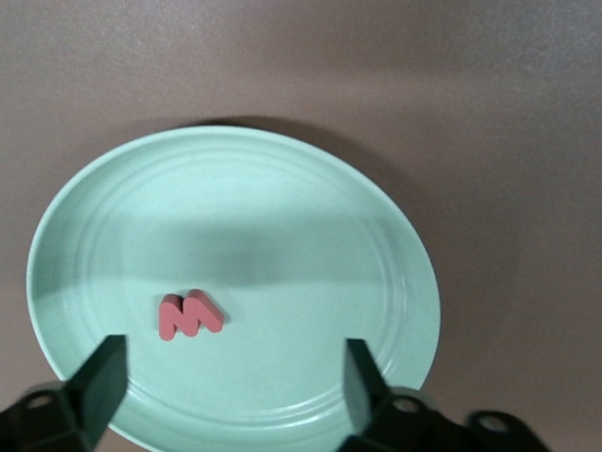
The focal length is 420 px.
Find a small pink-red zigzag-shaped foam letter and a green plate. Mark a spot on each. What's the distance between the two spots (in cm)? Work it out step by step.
Small pink-red zigzag-shaped foam letter: at (180, 313), depth ≈ 22.3 cm
Green plate: at (251, 216), depth ≈ 20.5 cm
Gap across the image ≈ 6.4 cm
Depth gap = 22.3 − 20.5 = 1.8 cm
Straight-line distance = √(gap across the image² + depth gap²) = √(6.4² + 1.8²) = 6.6 cm
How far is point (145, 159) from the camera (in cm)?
19.1
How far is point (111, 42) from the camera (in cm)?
18.5
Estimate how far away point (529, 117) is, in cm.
18.1
